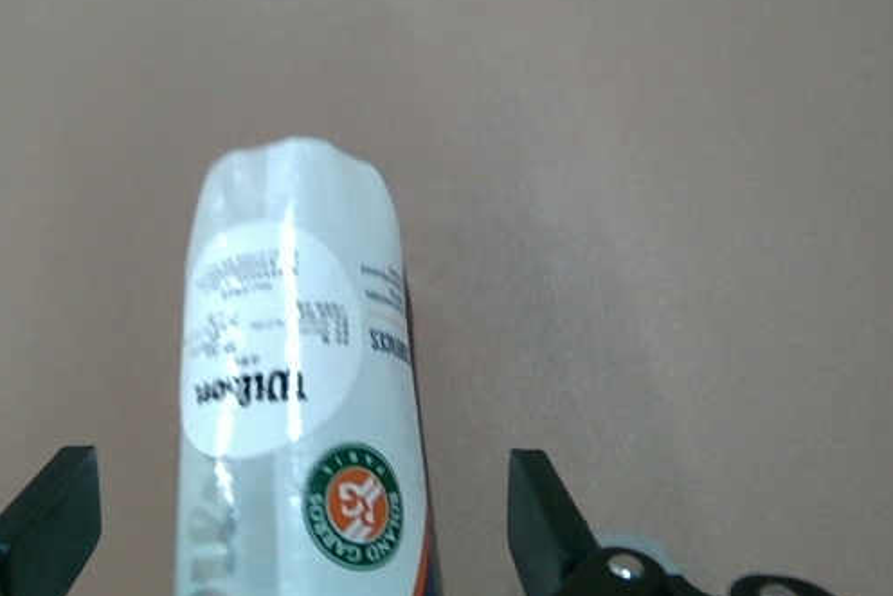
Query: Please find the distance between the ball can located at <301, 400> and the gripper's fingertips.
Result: 1.0 in
